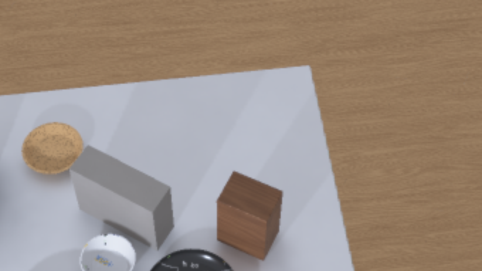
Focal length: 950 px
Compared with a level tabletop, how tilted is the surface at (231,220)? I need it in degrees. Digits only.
90
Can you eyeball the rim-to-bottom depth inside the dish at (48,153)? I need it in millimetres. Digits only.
11
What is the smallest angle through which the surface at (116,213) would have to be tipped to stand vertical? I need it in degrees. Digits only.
0
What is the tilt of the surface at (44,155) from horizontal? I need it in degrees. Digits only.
0
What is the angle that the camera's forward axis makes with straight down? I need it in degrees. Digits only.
33
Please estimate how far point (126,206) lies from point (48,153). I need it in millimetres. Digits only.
184
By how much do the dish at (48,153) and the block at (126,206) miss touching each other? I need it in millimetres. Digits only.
38
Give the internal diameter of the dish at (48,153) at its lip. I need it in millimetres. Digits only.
73
